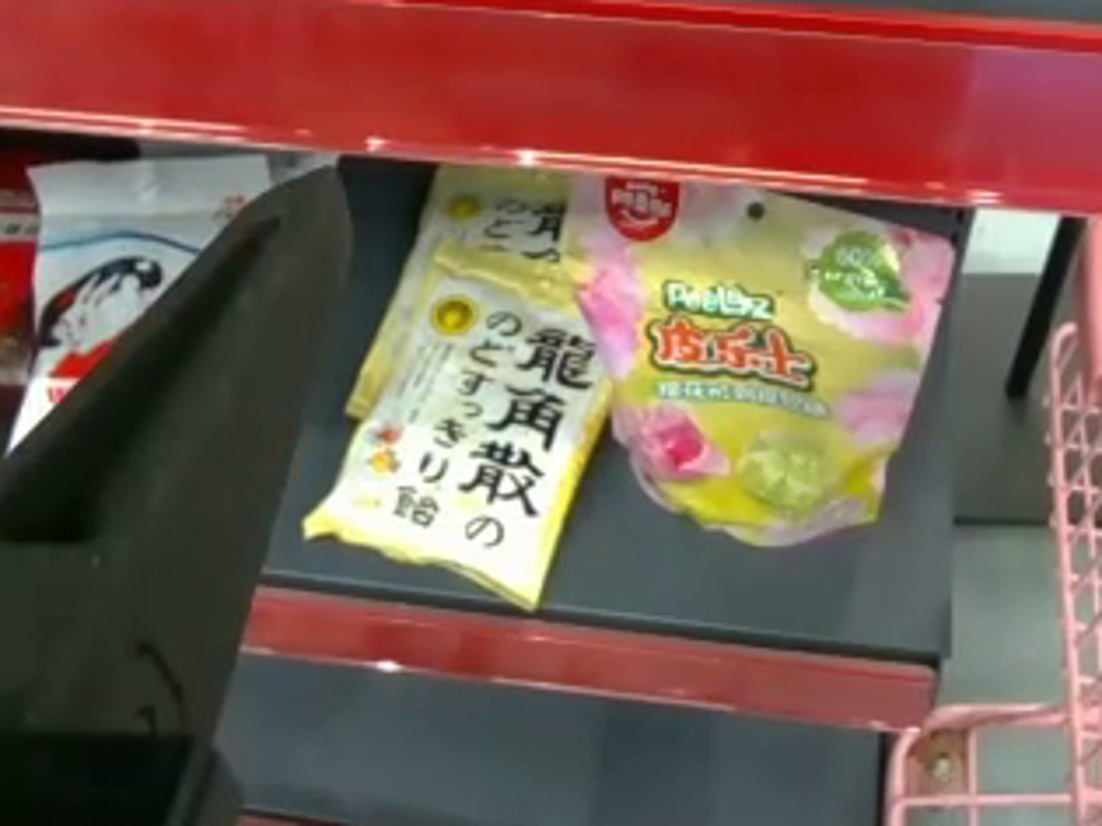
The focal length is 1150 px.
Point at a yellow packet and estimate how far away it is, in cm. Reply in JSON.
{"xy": [757, 295], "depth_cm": 49.6}
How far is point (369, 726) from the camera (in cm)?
94.6
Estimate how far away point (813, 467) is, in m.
0.546
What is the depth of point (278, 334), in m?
0.105
